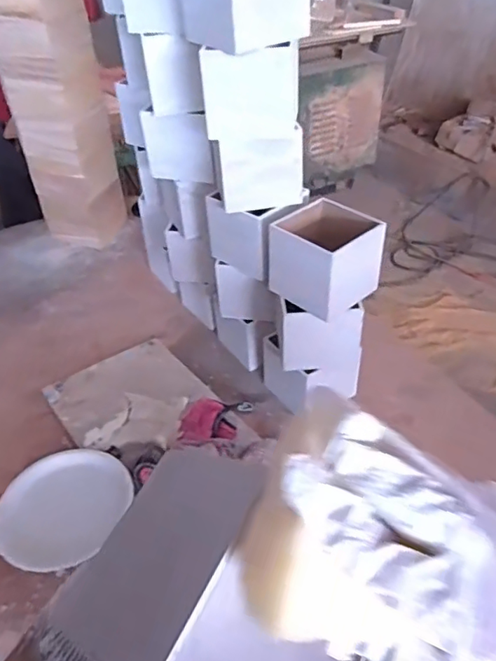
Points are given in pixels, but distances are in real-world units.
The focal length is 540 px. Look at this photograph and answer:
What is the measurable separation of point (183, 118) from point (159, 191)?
0.21 m

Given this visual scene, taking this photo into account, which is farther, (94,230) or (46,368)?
(94,230)

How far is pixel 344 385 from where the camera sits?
84.0 centimetres

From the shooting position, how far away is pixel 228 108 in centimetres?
66.3

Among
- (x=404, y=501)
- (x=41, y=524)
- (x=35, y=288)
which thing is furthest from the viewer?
(x=35, y=288)

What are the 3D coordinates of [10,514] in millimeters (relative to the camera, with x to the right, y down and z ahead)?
(-304, 234, 690)

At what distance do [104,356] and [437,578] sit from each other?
0.88 metres

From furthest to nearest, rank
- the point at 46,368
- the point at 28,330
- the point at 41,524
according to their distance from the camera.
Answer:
the point at 28,330
the point at 46,368
the point at 41,524

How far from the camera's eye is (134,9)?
0.70m

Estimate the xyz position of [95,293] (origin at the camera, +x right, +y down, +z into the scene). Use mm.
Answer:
(-338, -83, 1178)

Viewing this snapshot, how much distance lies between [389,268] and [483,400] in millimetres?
816

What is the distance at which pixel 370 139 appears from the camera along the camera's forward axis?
8.761ft

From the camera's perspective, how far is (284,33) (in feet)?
2.01

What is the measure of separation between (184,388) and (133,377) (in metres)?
0.10

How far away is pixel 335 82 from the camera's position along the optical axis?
2391 millimetres

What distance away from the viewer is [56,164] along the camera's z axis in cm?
118.2

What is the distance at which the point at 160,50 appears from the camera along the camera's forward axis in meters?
0.70

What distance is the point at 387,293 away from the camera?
2.31m

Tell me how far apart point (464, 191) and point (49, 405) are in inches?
91.27

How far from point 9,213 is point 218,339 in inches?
54.13

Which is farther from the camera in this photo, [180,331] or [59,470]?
[180,331]

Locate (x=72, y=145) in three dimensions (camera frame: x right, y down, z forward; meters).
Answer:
(-0.372, -0.392, 1.107)
